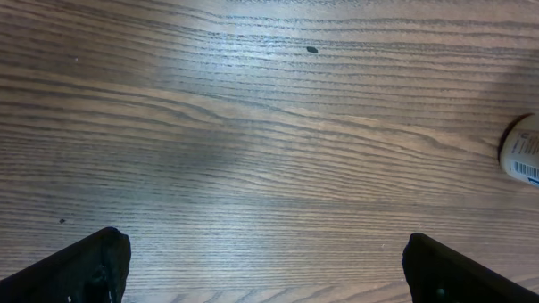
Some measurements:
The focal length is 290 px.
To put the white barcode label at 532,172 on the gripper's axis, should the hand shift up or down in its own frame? down
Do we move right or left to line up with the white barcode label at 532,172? right
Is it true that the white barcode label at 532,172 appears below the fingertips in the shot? no
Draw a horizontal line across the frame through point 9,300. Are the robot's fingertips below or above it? above
